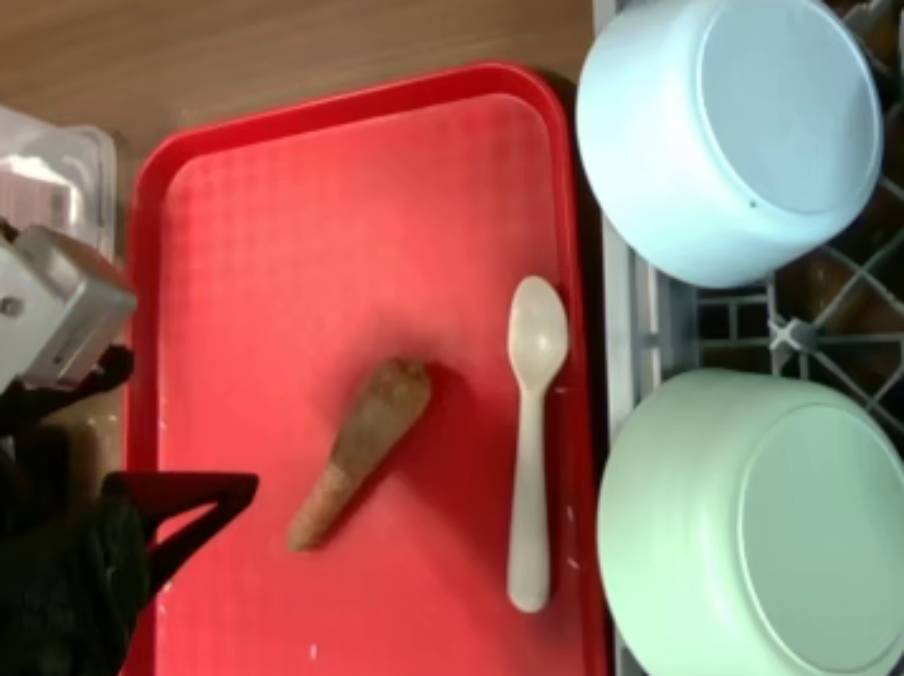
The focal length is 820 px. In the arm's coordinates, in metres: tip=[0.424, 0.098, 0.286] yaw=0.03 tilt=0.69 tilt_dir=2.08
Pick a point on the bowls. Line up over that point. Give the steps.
Bowls: at (730, 125)
Spot straight below the gripper: (740, 439)
Offset right in the image ≈ 0.002 m
Offset up in the image ≈ 0.101 m
Image right, in the arm's axes = (cos(yaw), sin(yaw)) = (cos(0.03), sin(0.03)) = (1.000, 0.030)
Image up, in the arm's axes = (-sin(yaw), cos(yaw)) = (-0.030, 1.000)
Move = offset right × image right + offset up × image up = 0.002 × (1.000, 0.030) + 0.101 × (-0.030, 1.000) = (-0.001, 0.101) m
Target = tip + move = (0.424, 0.098) + (-0.001, 0.101) = (0.423, 0.199) m
Distance to move = √((-0.001)² + 0.101²) = 0.101 m
Already lined up (within 0.02 m)? 0.101 ≥ 0.02, so no
